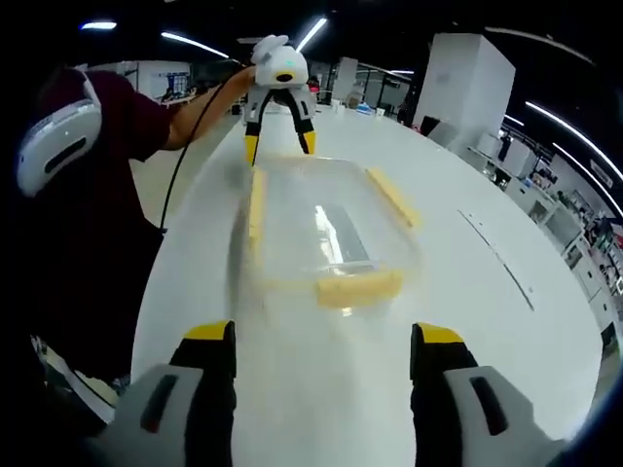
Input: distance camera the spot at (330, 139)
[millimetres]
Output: about 621 mm
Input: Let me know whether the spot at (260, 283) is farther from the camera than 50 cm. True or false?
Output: false
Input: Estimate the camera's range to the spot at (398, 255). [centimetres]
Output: about 26.1 cm
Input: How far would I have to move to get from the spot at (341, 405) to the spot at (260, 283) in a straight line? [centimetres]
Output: about 14.0 cm
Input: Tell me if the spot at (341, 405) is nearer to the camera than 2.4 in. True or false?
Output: false
